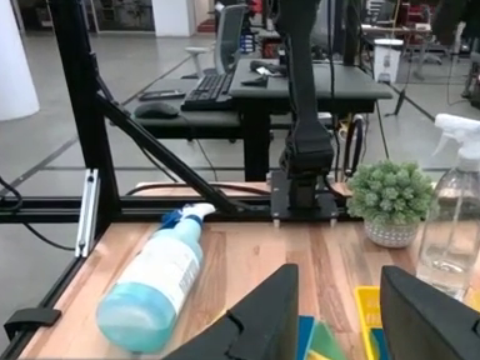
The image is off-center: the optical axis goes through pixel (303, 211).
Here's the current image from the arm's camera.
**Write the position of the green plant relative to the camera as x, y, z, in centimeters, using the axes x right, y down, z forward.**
[13.8, -4.1, 64.2]

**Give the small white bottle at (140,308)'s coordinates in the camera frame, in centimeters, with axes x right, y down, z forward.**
[-18.3, 10.8, 45.9]

